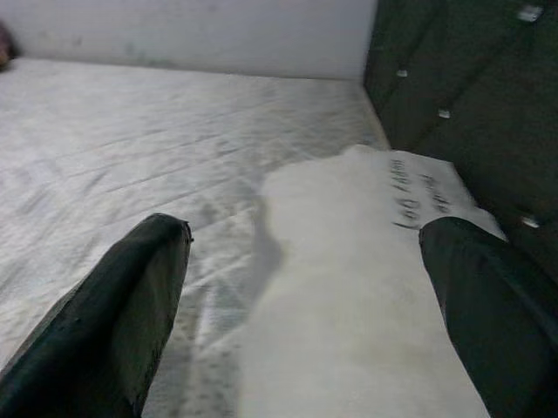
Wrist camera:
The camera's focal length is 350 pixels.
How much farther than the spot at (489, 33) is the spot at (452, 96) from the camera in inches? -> 3.5 inches.
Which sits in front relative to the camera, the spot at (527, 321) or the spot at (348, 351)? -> The spot at (527, 321).
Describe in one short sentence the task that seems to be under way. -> The gripper seems to be reaching for the white, pillow-like item, perhaps to pick it up or move it.
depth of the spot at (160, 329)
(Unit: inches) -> 3.2 inches.
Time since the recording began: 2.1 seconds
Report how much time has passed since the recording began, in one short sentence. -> 2.1 seconds have passed since the recording began.
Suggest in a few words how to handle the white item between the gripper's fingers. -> Grip its edge gently and lift slowly.
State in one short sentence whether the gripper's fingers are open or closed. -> The gripper's fingers are spread open.
